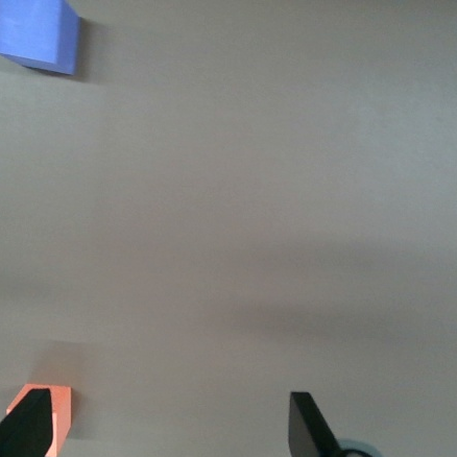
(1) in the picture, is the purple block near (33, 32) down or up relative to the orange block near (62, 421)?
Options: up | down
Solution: up
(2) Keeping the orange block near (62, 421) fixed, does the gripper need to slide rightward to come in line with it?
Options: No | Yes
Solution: No
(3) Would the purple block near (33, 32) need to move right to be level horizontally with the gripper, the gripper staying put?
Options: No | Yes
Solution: Yes
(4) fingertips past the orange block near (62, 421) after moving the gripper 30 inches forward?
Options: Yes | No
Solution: Yes
